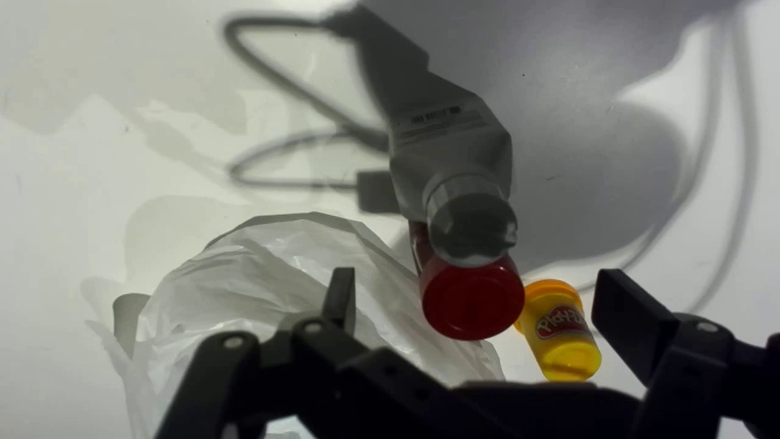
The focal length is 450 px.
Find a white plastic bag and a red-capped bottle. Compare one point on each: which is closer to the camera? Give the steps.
White plastic bag: pixel (256, 279), depth ≈ 26.8 cm
Red-capped bottle: pixel (472, 297), depth ≈ 18.8 cm
Comparison: 18.8 < 26.8
Closer: red-capped bottle
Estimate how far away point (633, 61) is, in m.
0.242
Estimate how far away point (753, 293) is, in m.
0.331
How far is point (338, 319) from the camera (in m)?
0.124
